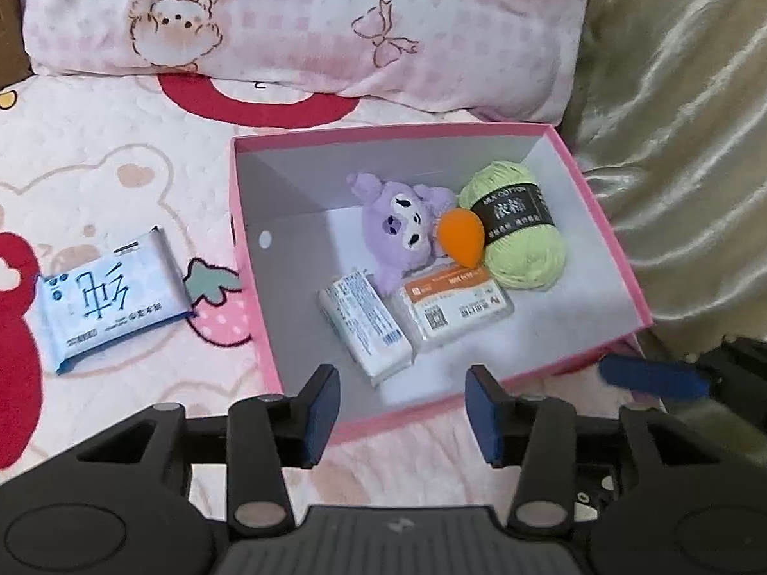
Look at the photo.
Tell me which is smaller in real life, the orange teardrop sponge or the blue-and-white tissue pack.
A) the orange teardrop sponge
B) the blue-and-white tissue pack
A)
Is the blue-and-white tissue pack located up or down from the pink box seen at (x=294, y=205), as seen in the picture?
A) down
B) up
A)
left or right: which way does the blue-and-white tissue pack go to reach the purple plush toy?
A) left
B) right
B)
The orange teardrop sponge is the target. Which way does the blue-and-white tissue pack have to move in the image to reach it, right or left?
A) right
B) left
A)
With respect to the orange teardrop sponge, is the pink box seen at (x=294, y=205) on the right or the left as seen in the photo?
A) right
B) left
B)
